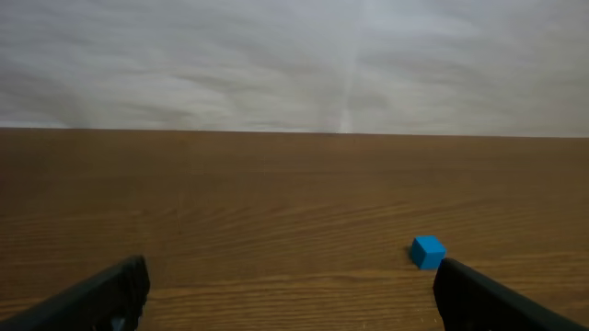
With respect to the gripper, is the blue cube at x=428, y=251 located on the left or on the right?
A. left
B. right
B.
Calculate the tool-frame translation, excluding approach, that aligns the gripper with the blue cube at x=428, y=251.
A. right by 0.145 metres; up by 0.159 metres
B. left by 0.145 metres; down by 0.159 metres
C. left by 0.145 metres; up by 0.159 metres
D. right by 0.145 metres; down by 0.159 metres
D.
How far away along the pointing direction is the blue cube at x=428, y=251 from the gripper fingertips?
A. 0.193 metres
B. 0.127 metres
A.
